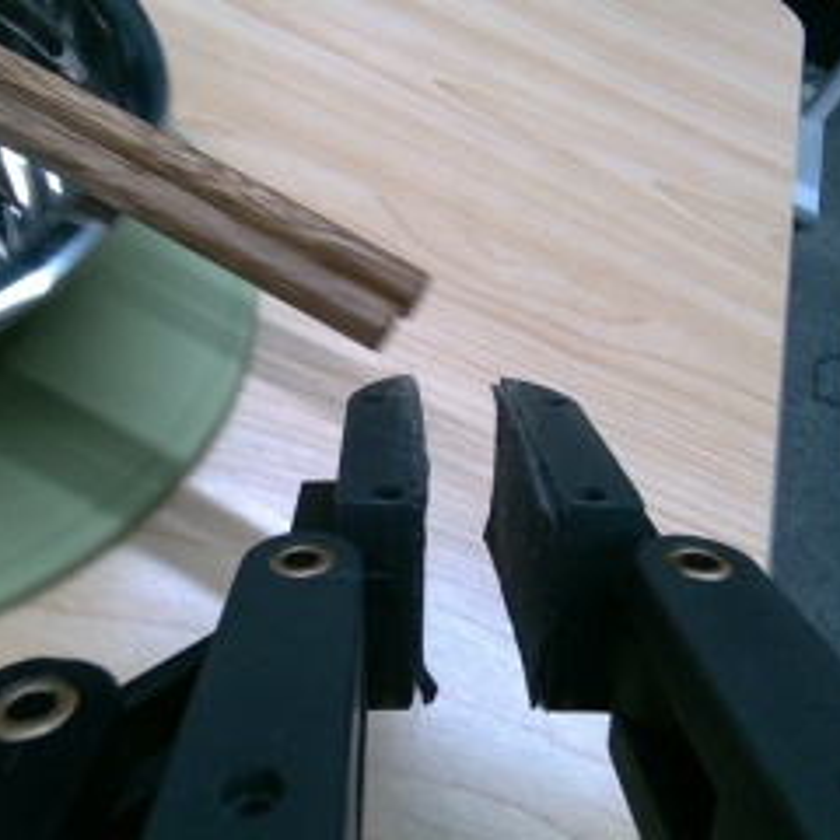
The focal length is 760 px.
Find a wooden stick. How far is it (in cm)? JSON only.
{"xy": [222, 215], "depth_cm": 10.3}
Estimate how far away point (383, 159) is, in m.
0.214
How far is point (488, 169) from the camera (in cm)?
22.3
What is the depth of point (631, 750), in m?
0.071
